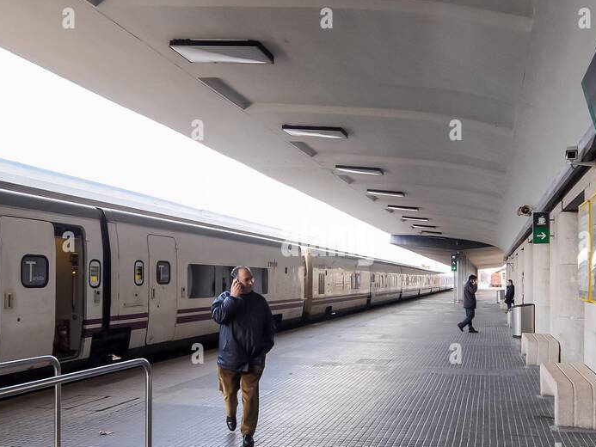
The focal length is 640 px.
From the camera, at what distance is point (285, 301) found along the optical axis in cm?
2018

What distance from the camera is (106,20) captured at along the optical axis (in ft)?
23.0

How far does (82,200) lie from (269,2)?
7122 millimetres

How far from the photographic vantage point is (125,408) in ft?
27.1

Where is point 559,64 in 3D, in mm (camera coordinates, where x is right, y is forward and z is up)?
(2611, 6464, 1569)

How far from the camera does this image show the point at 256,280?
58.1ft

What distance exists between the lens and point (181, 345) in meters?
13.9

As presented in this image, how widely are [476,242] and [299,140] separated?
106 feet

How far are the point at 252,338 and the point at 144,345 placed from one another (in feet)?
20.6

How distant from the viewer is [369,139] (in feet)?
38.5

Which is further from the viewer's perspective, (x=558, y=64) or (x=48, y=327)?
(x=48, y=327)

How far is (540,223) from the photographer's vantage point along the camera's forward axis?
12965 mm

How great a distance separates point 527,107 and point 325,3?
3.26 meters

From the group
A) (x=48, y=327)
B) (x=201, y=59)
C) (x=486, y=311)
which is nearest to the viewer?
(x=201, y=59)

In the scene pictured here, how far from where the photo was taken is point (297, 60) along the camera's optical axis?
7.93 meters

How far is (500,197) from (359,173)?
13.2ft

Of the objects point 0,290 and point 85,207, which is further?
point 85,207

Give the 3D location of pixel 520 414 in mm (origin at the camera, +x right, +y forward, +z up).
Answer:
(2801, 7772, -2406)

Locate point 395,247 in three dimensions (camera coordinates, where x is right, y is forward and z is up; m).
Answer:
(7.79, 51.07, -2.02)

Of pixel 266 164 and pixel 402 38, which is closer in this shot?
pixel 402 38

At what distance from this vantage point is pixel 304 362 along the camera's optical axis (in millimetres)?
12699

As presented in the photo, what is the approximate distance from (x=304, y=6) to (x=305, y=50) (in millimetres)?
1192

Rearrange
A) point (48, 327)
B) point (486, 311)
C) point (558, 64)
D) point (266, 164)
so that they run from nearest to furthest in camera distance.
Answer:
point (558, 64) < point (48, 327) < point (266, 164) < point (486, 311)
